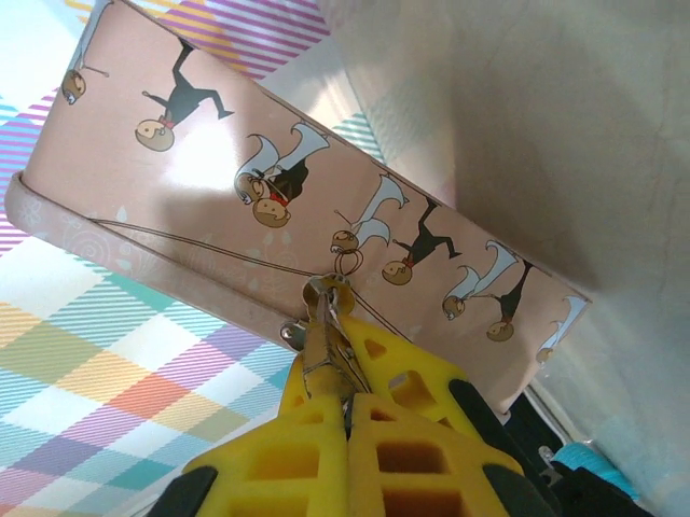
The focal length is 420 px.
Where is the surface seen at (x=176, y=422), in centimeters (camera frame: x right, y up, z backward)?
(-27.9, -27.8, -71.8)

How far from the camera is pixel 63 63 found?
0.333 metres

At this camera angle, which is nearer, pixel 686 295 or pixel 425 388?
pixel 425 388

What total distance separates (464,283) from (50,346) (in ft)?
1.740

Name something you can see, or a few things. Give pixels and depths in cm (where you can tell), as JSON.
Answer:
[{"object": "thin brass-silver key", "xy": [321, 361]}, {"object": "box", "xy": [323, 205], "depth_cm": 15.6}]

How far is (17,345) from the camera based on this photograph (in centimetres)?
49.1

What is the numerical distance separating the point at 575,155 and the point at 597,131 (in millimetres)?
19

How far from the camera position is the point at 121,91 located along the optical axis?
13.3 cm

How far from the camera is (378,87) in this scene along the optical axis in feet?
1.104

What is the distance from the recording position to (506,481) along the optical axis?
5.8 cm

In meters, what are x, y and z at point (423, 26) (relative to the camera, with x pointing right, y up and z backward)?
(0.041, 0.114, -0.205)

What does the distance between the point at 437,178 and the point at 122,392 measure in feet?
1.800

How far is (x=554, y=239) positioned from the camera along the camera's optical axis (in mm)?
212

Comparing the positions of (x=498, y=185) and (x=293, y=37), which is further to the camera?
(x=293, y=37)

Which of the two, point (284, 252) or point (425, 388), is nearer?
point (425, 388)

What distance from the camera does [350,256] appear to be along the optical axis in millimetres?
165

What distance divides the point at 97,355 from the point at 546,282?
0.558 m

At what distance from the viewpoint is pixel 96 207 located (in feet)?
0.469
